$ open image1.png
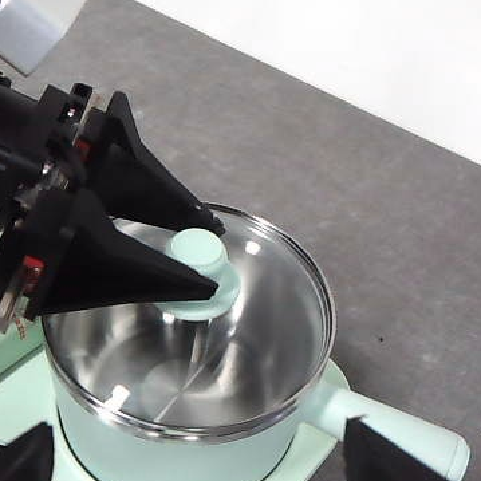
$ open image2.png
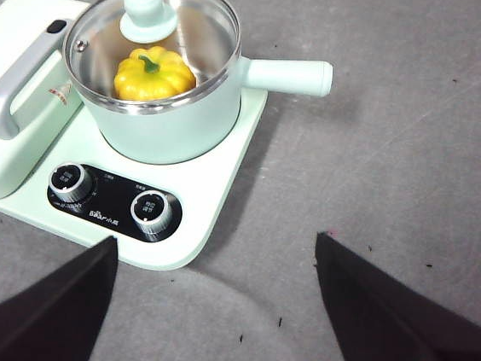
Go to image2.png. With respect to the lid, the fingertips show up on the right side of the frame.
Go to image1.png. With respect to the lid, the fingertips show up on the right side of the frame.
